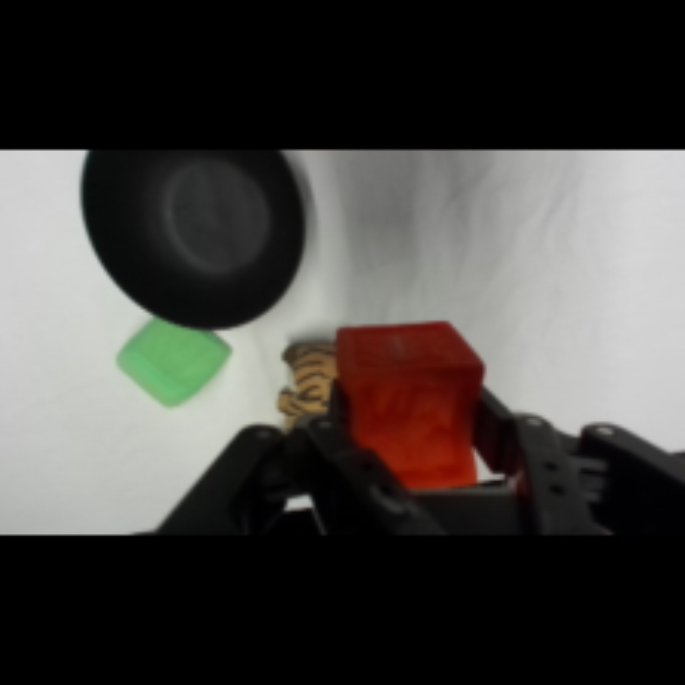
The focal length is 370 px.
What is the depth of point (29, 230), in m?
0.36
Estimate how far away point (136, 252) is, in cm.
32.8
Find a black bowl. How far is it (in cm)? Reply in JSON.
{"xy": [194, 233], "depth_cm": 34.8}
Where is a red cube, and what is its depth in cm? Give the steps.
Location: (408, 402)
Opposite edges: (347, 405), (475, 405)
Apparent span = 475 - 347 = 128 px
Physical span ~ 4.8 cm
Depth = focal length * physical span / apparent span = 370 * 4.8 / 128 = 13.9 cm
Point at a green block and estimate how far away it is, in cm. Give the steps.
Location: (175, 362)
Opposite edges: (144, 326), (202, 384)
Apparent span = sqrt((202 - 144)**2 + (384 - 326)**2) = 82 px
Physical span ~ 7.9 cm
Depth = focal length * physical span / apparent span = 370 * 7.9 / 82 = 35.6 cm
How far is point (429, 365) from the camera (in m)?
0.14
